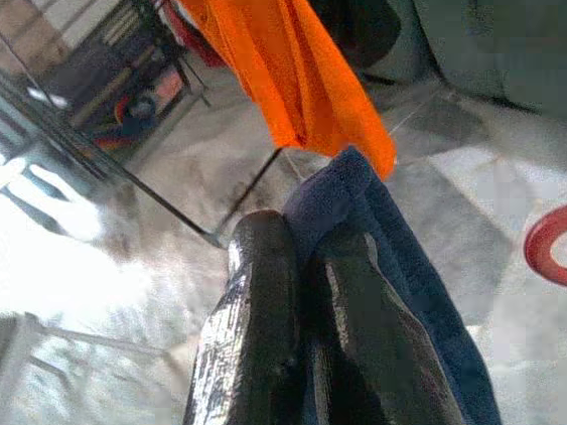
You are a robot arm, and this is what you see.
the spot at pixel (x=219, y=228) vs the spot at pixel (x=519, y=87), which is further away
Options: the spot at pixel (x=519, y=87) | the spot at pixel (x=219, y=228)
the spot at pixel (x=219, y=228)
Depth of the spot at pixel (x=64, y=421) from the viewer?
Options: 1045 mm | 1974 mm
1045 mm
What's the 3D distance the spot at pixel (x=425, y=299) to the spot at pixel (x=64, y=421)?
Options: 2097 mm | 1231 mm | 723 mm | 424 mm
1231 mm
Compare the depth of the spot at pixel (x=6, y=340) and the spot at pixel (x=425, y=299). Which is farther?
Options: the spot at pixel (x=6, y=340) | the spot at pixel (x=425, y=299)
the spot at pixel (x=6, y=340)
